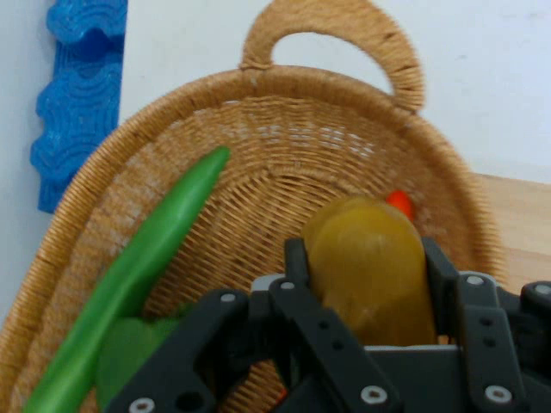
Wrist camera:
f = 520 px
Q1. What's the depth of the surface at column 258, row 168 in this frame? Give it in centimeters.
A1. 36.9 cm

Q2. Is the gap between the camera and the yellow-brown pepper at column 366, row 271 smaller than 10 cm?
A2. No

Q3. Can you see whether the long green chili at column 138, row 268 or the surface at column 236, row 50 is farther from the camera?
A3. The surface at column 236, row 50

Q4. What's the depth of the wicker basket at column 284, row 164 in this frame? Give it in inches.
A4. 14.4 in

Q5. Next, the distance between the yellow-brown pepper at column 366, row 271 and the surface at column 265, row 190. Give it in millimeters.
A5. 207 mm

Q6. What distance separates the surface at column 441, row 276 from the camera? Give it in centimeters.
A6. 15.6 cm

